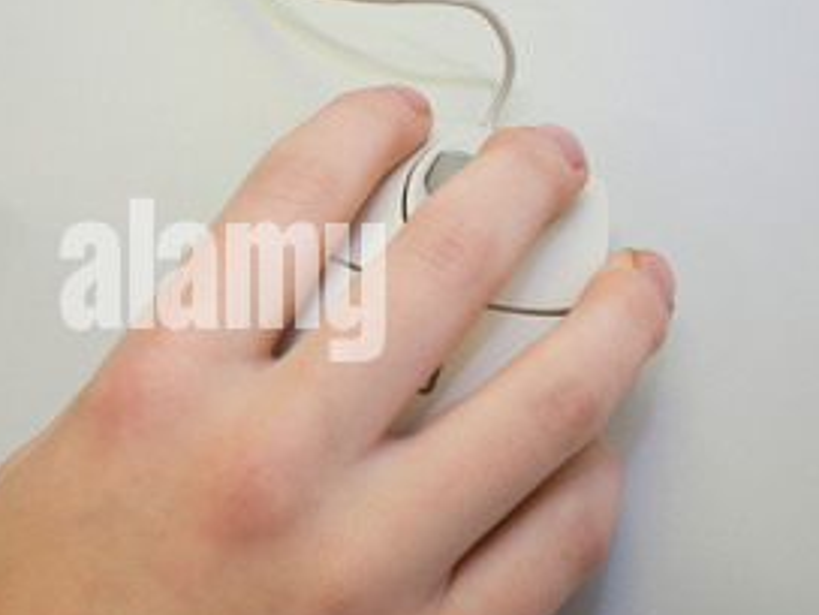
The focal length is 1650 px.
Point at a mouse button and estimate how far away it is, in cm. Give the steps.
Position in the image: (561, 257)
Opposite edges: (522, 309), (606, 194)
Size in the image = √((606 − 522)² + (309 − 194)²) = 142 px
Real size ≈ 2.6 cm
Distance from the camera = focal length × real size / size in the image = 1650 × 2.6 / 142 = 30.2 cm
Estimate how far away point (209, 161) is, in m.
0.34
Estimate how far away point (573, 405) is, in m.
0.29
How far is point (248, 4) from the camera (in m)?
0.36
